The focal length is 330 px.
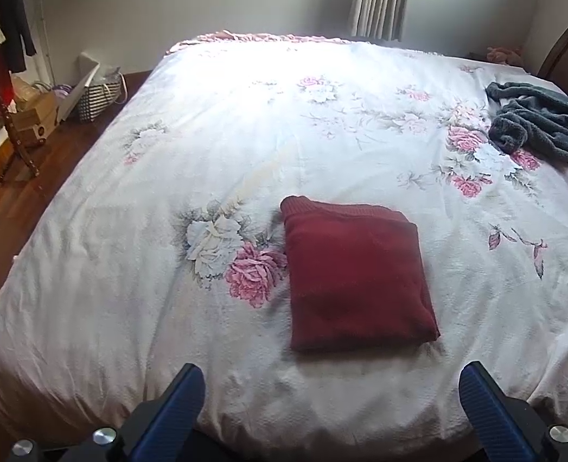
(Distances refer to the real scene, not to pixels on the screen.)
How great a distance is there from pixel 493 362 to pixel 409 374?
0.157m

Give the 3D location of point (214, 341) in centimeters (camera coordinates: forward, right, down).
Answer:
(47.7, -10.9, 16.4)

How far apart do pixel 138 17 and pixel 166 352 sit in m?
2.281

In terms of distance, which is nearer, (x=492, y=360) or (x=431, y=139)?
(x=492, y=360)

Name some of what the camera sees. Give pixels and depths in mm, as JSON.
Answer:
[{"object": "bed", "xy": [223, 163], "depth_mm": 786}]

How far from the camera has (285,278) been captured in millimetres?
556

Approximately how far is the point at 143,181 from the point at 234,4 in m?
1.680

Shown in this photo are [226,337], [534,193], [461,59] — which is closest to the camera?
[226,337]

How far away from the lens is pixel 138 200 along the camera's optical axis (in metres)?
0.690

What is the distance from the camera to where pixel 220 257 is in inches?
22.95

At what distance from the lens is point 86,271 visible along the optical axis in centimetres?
55.7

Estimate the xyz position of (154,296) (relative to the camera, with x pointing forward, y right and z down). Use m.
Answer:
(0.526, -0.221, 0.104)

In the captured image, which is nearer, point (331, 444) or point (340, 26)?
point (331, 444)

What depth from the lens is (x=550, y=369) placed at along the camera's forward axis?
1.330ft

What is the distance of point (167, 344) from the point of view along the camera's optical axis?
1.541 ft

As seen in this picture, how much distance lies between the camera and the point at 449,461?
1.357 ft

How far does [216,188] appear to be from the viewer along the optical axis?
0.715 meters

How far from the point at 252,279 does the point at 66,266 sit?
0.390 m
